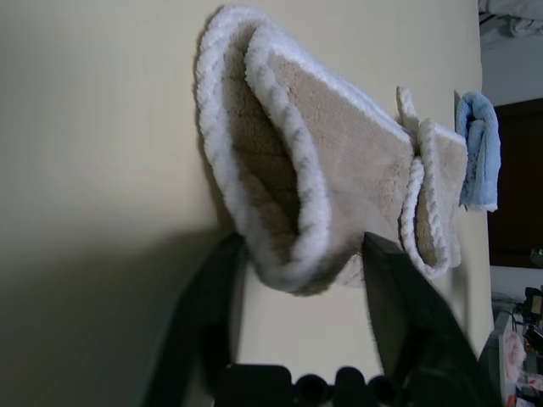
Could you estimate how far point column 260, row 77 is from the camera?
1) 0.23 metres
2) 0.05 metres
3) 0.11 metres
3) 0.11 metres
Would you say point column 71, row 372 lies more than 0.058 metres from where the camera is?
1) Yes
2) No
1) Yes
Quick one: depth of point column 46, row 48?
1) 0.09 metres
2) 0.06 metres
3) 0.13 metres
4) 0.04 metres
1) 0.09 metres
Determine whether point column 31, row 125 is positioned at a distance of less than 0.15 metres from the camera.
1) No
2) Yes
2) Yes
